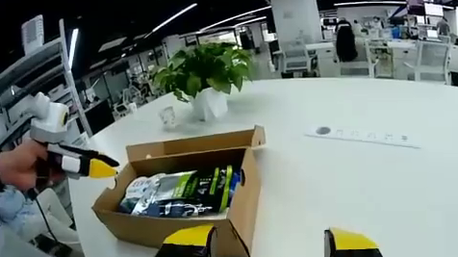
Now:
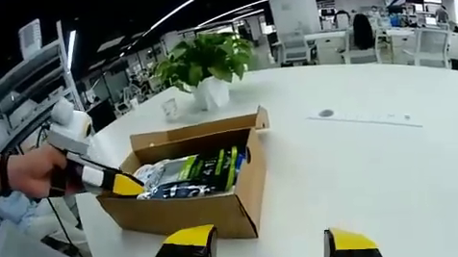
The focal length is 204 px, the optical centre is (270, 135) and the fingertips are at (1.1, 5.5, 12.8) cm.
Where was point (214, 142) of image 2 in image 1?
[209, 158]
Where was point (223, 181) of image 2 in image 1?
[217, 201]
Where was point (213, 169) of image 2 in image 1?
[207, 188]
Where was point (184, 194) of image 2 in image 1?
[178, 213]
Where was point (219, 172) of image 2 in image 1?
[213, 192]
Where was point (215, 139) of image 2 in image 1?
[210, 155]
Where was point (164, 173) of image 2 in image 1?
[159, 188]
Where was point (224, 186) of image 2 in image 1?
[218, 207]
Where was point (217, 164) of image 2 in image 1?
[212, 182]
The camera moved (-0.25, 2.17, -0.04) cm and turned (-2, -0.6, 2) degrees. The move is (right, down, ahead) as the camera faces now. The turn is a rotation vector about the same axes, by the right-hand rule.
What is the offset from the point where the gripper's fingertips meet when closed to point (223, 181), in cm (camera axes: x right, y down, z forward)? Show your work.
Same point in image 1: (217, 201)
Lens distortion: too large to triangulate
Depth ≈ 26.7 cm
Right of the camera ≈ -6.3 cm
Down from the camera ≈ 6.2 cm
Offset = (right, down, depth) - fingertips = (-6.3, 6.2, 26.7) - (1.1, 5.5, 12.8) = (-7.4, 0.7, 13.9) cm
Between the fingers? no
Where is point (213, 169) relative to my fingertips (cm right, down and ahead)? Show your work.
Same point in image 1: (207, 188)
Lens distortion: too large to triangulate
Depth ≈ 29.7 cm
Right of the camera ≈ -8.6 cm
Down from the camera ≈ 5.2 cm
Offset = (right, down, depth) - fingertips = (-8.6, 5.2, 29.7) - (1.1, 5.5, 12.8) = (-9.7, -0.3, 16.9) cm
Between the fingers? no
